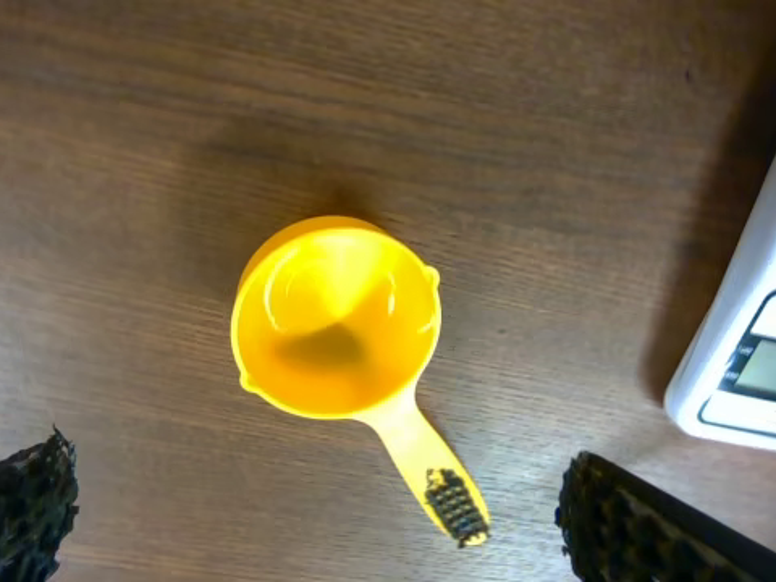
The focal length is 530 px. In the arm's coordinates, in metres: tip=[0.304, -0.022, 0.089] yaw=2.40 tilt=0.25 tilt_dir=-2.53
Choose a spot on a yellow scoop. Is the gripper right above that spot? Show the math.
Yellow scoop: at (335, 325)
Where the gripper would land: (309, 327)
Offset right in the image ≈ 0.010 m
Offset up in the image ≈ 0.001 m
Image right, in the arm's axes = (cos(yaw), sin(yaw)) = (cos(2.40), sin(2.40)) = (-0.737, 0.675)
Image up, in the arm's axes = (-sin(yaw), cos(yaw)) = (-0.675, -0.737)
Move = offset right × image right + offset up × image up = 0.010 × (-0.737, 0.675) + 0.001 × (-0.675, -0.737) = (-0.008, 0.006) m
Target = tip + move = (0.304, -0.022) + (-0.008, 0.006) = (0.296, -0.016) m
Length of the move = √((-0.008)² + 0.006²) = 0.010 m
Lined up (within 0.02 m)? 0.010 < 0.02, so yes
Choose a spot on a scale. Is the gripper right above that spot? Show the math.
Scale: at (755, 390)
Where the gripper would land: (309, 327)
Offset right in the image ≈ 0.165 m
Offset up in the image ≈ -0.021 m
Image right, in the arm's axes = (cos(yaw), sin(yaw)) = (cos(2.40), sin(2.40)) = (-0.737, 0.675)
Image up, in the arm's axes = (-sin(yaw), cos(yaw)) = (-0.675, -0.737)
Move = offset right × image right + offset up × image up = 0.165 × (-0.737, 0.675) + (-0.021) × (-0.675, -0.737) = (-0.107, 0.127) m
Target = tip + move = (0.304, -0.022) + (-0.107, 0.127) = (0.197, 0.105) m
Length of the move = √((-0.107)² + 0.127²) = 0.166 m
Lined up (within 0.02 m)? 0.166 ≥ 0.02, so no
